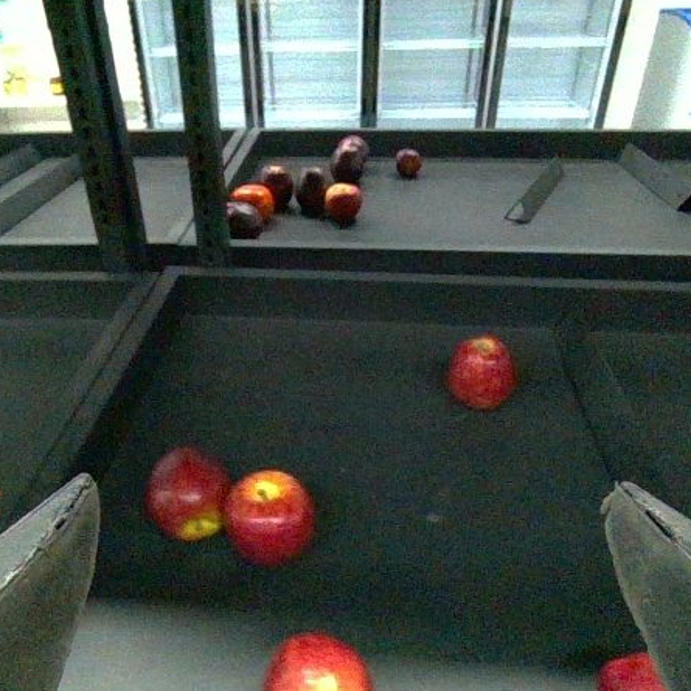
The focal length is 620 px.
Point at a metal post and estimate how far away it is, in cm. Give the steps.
Location: (86, 123)
Edge pixels: (74, 129), (124, 119)
Size in the image = sqrt((124 - 74)^2 + (129 - 119)^2) = 51 px
True size: about 6.9 cm
Depth = focal length * true size / size in the image = 620 * 6.9 / 51 = 83.9 cm
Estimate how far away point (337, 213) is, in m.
1.18
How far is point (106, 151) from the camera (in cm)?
84.8
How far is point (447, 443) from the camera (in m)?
0.73
